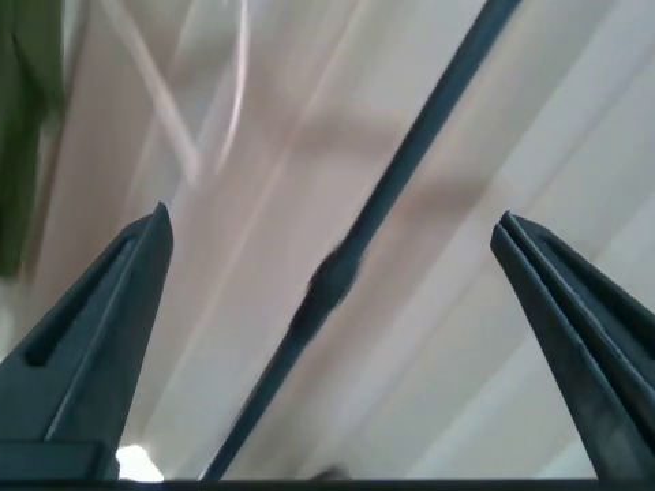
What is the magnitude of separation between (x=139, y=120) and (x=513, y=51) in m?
0.44

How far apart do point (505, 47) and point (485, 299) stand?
34.8cm

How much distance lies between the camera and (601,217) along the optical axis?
600mm

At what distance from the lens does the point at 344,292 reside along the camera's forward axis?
0.65 meters

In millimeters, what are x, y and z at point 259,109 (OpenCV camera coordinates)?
(-81, -162, 522)

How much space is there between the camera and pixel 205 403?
2.498 feet

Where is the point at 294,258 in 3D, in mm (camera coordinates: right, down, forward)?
(-47, 18, 623)

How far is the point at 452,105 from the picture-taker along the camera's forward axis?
0.52 metres

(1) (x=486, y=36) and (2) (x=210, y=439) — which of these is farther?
(2) (x=210, y=439)

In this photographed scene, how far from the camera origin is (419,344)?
0.71 meters

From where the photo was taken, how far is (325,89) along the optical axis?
1.684 ft

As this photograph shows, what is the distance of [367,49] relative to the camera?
0.49 metres

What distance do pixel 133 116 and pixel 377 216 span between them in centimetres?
33.2

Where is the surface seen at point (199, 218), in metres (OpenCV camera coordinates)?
(-0.174, -0.036, 0.594)

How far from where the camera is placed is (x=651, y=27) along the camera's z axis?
19.15 inches

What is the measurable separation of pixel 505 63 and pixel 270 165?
0.30 metres

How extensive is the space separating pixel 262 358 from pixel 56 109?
18.04 inches

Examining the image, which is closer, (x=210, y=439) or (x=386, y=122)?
(x=386, y=122)

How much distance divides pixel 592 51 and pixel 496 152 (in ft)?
0.47

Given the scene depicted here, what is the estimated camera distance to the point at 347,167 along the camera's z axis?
560 millimetres
